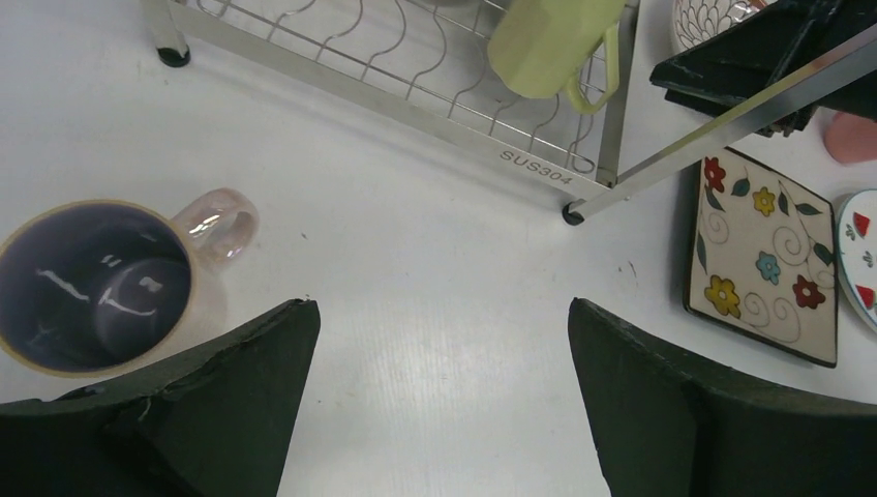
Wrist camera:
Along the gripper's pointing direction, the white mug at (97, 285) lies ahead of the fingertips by 8.8 cm.
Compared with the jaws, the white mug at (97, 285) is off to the left.
